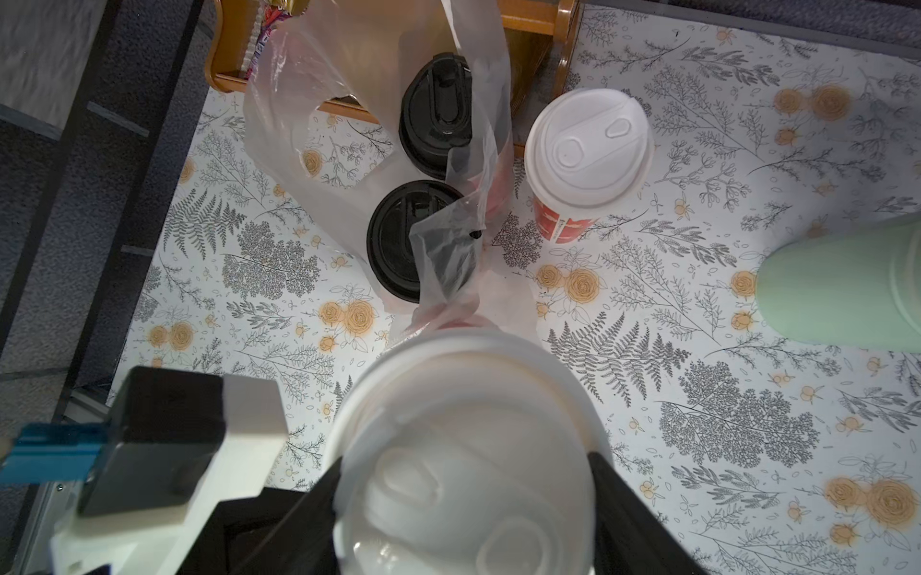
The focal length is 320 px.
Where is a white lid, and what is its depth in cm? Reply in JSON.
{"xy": [590, 138], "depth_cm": 22.5}
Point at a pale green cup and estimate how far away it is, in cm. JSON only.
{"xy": [839, 286], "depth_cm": 26.8}
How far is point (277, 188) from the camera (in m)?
0.47
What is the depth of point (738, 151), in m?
0.38
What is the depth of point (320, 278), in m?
0.45
